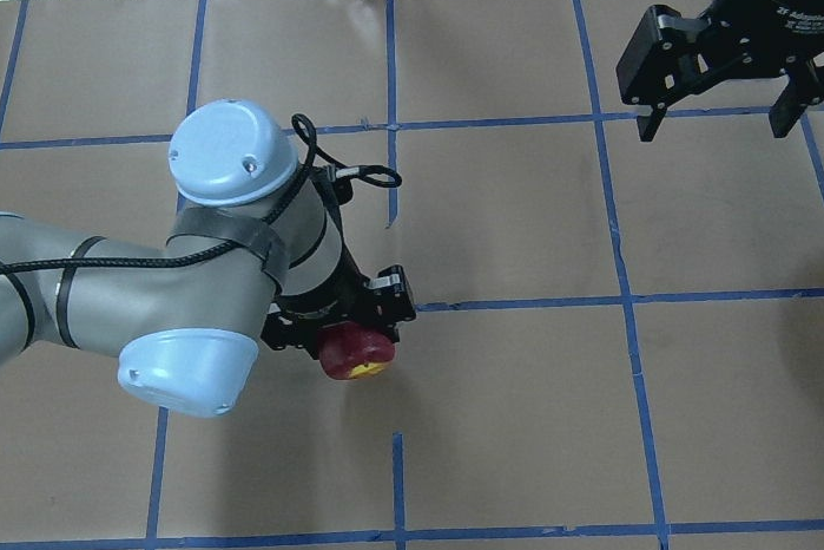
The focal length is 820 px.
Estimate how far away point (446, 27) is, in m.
1.040
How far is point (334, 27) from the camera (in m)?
1.047
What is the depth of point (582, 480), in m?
0.798
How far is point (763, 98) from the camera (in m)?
0.964
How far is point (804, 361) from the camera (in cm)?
83.5
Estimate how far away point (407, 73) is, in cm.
101.0
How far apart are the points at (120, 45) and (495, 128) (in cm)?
49.3
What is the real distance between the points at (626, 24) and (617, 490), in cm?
58.7
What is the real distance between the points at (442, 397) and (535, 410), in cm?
9.5
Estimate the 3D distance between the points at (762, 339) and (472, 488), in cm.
33.9
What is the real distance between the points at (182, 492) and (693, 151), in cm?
67.6
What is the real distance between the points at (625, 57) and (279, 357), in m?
0.486
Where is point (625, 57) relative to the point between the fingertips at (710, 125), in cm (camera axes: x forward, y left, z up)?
-6.2, 7.7, 2.7
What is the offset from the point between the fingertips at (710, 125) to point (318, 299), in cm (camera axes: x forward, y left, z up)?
7.4, 27.6, -11.8
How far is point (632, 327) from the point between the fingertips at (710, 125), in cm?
32.7
